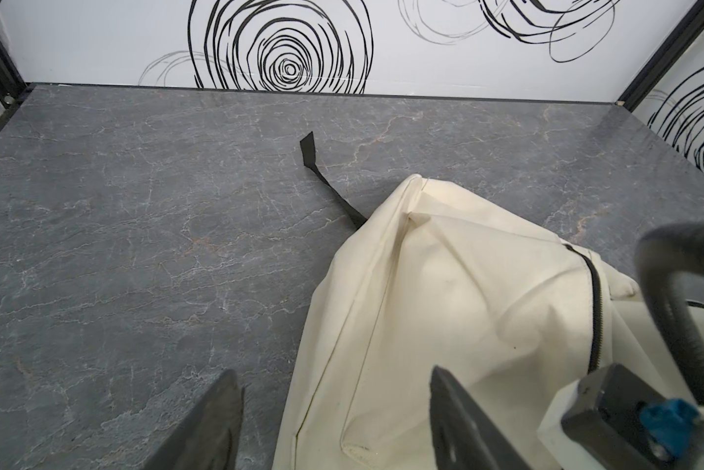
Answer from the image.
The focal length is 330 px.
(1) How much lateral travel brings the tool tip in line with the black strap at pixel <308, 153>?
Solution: left by 41 mm
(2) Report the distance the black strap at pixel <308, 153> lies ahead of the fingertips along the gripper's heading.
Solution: 388 mm
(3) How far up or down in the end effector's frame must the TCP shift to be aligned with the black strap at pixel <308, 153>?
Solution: down by 81 mm
